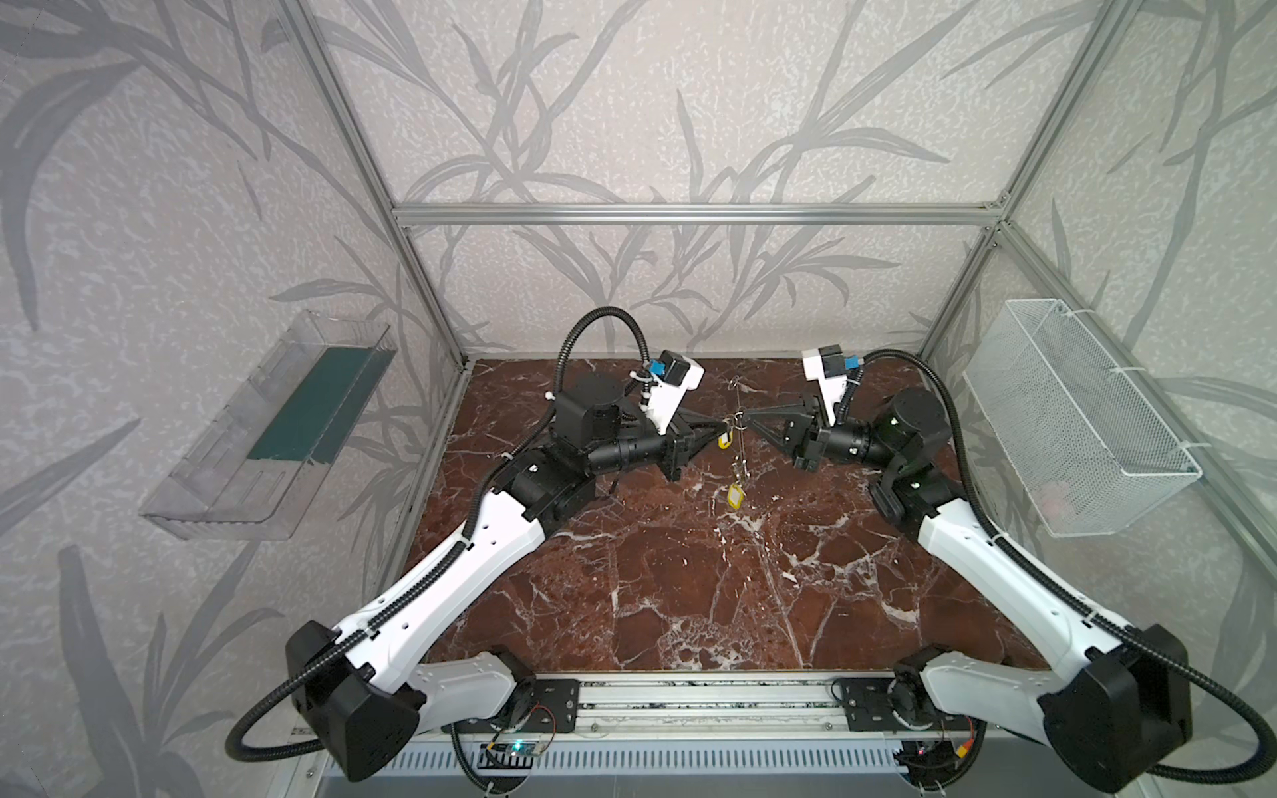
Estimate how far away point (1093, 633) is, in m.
0.420
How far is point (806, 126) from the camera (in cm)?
87.1
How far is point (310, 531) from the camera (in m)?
0.774
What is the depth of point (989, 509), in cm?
102.5
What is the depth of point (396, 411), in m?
1.020
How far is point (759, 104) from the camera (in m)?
0.844
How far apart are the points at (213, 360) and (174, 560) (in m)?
0.241
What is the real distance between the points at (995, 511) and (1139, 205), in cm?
59.8
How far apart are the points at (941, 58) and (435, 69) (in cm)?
82.2
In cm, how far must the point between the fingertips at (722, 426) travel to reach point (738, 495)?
9.5
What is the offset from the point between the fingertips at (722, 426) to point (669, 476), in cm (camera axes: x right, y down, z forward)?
-7.0, 5.6, -6.4
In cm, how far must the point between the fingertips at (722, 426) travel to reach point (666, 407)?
11.1
